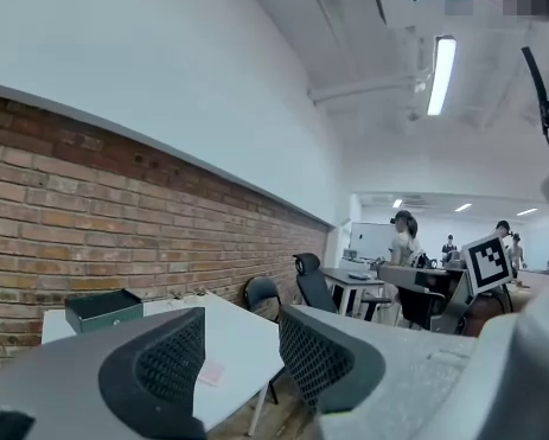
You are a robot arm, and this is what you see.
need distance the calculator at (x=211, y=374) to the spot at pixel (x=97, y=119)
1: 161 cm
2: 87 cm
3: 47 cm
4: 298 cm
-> 2
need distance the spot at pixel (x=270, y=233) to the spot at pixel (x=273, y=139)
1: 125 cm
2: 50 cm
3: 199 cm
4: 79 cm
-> 4
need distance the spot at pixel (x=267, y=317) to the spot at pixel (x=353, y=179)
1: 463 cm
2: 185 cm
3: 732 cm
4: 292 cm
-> 4
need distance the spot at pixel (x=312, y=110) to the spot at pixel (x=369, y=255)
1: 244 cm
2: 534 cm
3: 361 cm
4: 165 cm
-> 3
